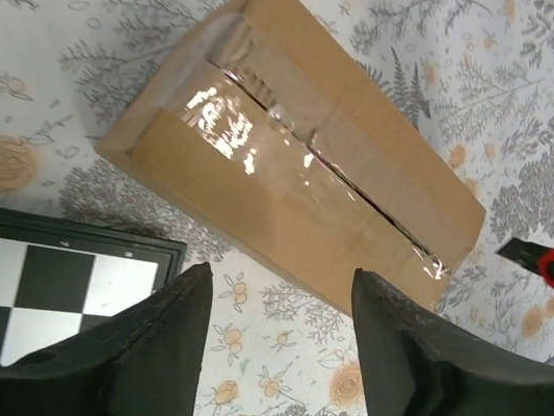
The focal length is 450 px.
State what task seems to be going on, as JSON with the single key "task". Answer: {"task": "handling a taped cardboard box, possibly to open it"}
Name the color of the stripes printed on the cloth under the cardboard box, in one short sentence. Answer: The cloth has a floral and leafy pattern rather than stripes.
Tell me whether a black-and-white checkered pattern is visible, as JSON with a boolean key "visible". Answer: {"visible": true}
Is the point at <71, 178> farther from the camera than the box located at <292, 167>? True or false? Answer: True.
